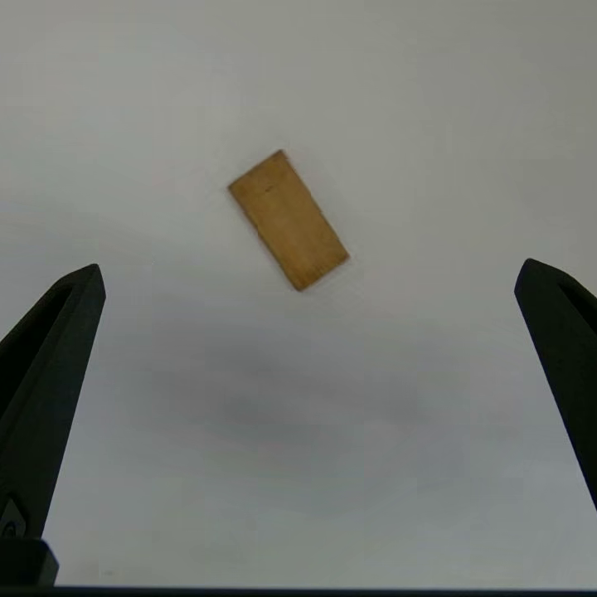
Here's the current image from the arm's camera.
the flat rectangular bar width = 3.4cm.
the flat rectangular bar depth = 27.0cm.
